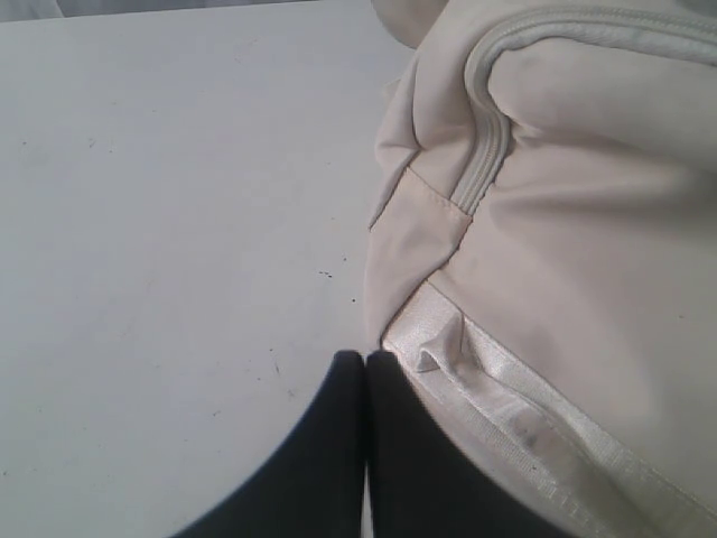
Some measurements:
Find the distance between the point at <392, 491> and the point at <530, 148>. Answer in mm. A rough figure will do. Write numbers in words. one hundred ninety-five millimetres
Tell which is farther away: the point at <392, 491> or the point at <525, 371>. the point at <525, 371>
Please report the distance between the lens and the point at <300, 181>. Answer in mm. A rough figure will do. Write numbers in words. four hundred eight millimetres
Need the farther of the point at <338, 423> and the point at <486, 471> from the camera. the point at <486, 471>
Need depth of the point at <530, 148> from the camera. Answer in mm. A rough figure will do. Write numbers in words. two hundred thirty-seven millimetres
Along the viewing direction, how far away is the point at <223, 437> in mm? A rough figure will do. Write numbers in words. two hundred sixty-one millimetres
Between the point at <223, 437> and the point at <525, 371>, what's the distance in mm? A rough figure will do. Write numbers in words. one hundred forty-two millimetres
